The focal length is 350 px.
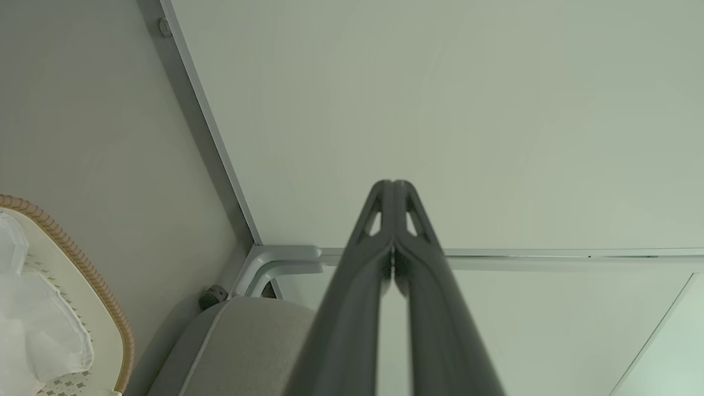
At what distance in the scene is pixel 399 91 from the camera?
0.64 meters

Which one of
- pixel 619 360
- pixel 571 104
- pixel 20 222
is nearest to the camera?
pixel 20 222

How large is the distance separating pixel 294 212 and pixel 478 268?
1.655ft

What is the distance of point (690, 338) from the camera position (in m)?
0.95

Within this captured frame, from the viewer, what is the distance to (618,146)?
0.62 m

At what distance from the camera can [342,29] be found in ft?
1.91

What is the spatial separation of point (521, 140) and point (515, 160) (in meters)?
0.05

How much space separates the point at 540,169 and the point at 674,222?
1.191 ft

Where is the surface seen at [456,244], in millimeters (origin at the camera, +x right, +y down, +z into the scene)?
(268, 117, 877)

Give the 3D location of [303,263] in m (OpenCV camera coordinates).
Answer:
(-0.129, 0.180, 0.998)

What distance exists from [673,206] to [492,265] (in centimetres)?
42.7

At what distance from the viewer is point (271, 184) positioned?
836mm

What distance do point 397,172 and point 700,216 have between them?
69.2 cm

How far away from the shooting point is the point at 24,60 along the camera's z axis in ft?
1.51

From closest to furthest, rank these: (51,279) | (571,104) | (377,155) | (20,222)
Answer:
1. (20,222)
2. (51,279)
3. (571,104)
4. (377,155)

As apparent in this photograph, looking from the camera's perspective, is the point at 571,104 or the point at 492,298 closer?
the point at 571,104

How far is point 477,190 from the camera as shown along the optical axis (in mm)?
760

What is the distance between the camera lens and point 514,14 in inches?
20.32

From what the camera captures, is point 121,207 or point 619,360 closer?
point 121,207

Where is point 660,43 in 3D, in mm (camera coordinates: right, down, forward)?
(501, -250, 494)

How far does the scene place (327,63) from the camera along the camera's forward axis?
62.8 cm

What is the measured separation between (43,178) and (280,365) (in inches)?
17.88

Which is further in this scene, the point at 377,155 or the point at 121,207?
the point at 377,155
